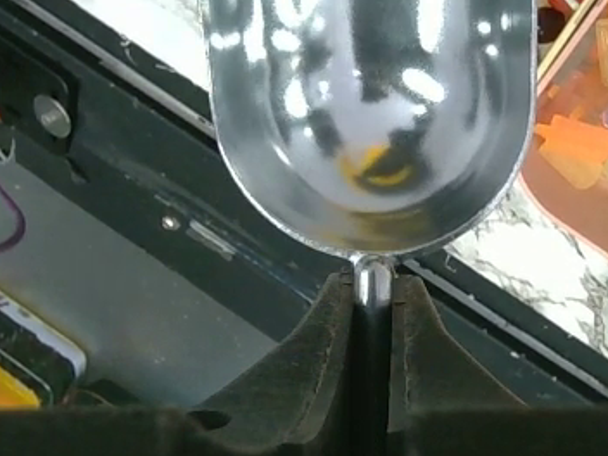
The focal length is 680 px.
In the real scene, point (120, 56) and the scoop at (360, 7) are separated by 334 millimeters, point to point.
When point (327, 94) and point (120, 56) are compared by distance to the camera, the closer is point (327, 94).
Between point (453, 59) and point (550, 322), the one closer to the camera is point (453, 59).
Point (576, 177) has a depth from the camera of 269 millimeters.
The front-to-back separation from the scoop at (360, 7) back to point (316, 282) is 329 millimeters.
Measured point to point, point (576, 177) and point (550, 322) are 111 millimeters apart.
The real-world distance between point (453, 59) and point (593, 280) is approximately 250 millimeters.
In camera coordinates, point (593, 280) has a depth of 318 millimeters.
